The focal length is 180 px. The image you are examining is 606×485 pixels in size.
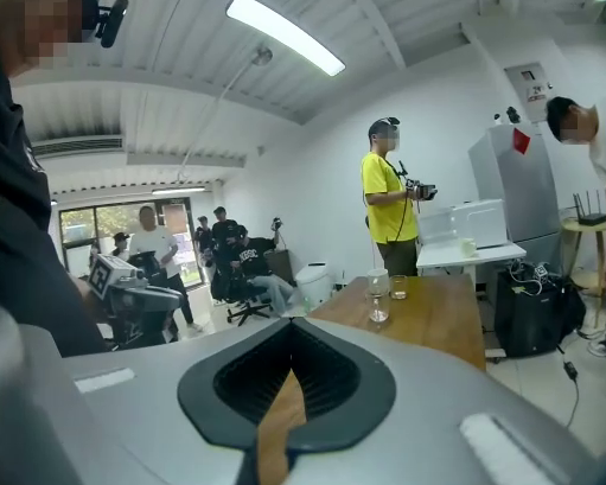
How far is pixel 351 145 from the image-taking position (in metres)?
2.132

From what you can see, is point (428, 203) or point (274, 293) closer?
point (428, 203)

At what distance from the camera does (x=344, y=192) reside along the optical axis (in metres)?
2.359

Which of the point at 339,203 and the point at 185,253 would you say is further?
the point at 185,253

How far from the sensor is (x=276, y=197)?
326.2 cm

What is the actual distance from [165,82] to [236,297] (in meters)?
2.482

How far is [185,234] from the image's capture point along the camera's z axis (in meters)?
4.500

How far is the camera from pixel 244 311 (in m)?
2.284

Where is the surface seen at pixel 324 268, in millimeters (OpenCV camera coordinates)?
(286, 350, 2397)

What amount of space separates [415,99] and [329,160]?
135.4 centimetres

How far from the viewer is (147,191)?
11.480ft

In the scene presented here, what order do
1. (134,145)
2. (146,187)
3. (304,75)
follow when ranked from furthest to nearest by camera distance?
(146,187) > (134,145) > (304,75)

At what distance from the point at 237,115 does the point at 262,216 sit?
1974 mm

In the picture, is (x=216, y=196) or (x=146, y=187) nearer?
(x=146, y=187)

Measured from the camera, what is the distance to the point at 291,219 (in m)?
3.128

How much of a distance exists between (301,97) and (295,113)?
34.6 centimetres

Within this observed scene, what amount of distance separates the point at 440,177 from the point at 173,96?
3.119m

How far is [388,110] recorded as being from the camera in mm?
1716

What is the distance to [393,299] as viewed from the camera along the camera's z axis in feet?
2.231

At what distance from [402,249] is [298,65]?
86.39 inches

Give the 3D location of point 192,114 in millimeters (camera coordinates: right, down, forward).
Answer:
(-1496, -1735, 1860)

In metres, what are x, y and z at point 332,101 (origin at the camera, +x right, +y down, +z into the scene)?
(0.446, -1.997, 2.129)

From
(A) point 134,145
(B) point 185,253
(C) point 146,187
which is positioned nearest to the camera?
(A) point 134,145
